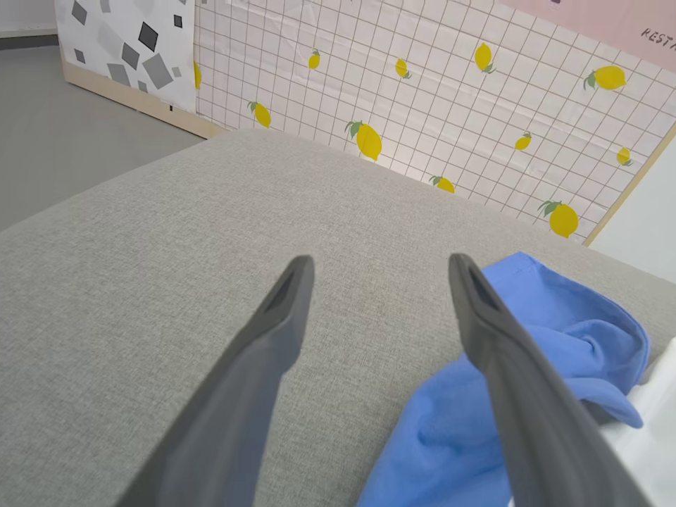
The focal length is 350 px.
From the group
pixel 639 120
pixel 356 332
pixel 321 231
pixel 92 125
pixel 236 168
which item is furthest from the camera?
pixel 92 125

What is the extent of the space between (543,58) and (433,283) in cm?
75.1

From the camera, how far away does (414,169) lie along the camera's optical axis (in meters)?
0.967

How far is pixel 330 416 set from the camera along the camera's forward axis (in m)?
0.200

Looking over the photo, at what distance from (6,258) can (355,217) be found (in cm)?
27.2

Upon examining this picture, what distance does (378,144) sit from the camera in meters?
0.972

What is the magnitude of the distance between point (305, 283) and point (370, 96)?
3.009ft

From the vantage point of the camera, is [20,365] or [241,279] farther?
[241,279]

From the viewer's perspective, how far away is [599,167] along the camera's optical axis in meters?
0.799

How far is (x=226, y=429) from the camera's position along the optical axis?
0.212ft

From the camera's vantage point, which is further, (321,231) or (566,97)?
(566,97)

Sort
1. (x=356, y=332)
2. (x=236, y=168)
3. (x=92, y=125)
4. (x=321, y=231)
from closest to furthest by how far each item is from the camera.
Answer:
(x=356, y=332) < (x=321, y=231) < (x=236, y=168) < (x=92, y=125)

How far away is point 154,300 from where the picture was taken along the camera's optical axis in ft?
0.771

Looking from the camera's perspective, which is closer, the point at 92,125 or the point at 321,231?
the point at 321,231

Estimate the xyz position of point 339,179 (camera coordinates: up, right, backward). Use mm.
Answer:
(90, 3, -413)

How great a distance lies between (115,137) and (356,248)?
42.40 inches

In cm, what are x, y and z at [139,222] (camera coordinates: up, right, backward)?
(2.6, -16.3, -29.5)

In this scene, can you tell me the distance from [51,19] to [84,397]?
196.4cm

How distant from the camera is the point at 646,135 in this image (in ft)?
2.383

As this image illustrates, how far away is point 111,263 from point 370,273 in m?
0.192

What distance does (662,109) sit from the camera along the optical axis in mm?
691

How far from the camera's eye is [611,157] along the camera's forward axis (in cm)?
77.7

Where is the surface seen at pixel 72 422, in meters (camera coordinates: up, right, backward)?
(-0.084, -0.132, -0.179)
